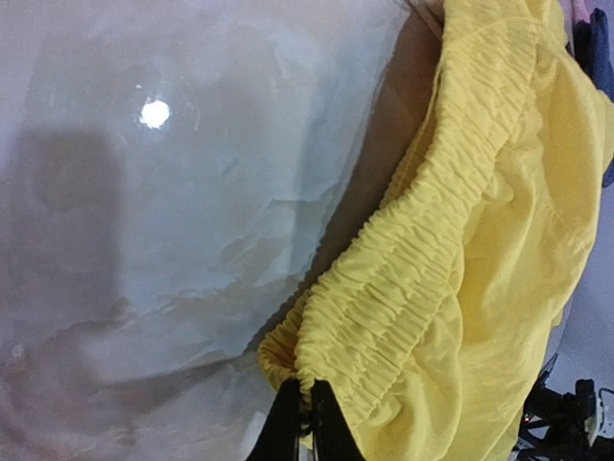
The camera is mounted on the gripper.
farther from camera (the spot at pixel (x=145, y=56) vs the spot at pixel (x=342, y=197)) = The spot at pixel (x=342, y=197)
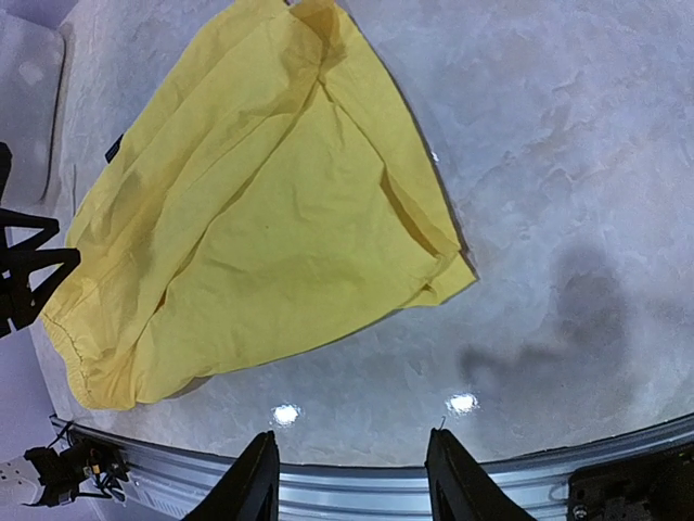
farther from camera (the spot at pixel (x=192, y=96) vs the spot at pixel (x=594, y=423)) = The spot at pixel (x=192, y=96)
